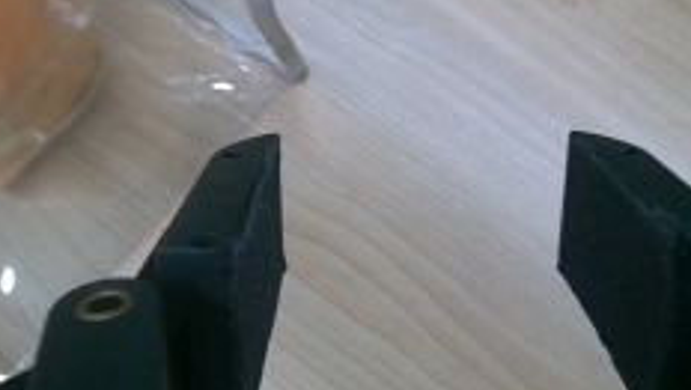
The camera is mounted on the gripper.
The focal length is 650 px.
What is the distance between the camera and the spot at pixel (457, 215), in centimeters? 30.8 centimeters
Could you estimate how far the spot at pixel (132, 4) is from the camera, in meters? 0.344 meters
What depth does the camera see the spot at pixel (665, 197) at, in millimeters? 79 millimeters
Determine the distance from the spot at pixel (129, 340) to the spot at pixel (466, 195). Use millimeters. 260 millimeters
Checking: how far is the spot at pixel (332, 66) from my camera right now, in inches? 13.0 inches
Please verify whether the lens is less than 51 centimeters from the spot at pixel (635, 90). Yes
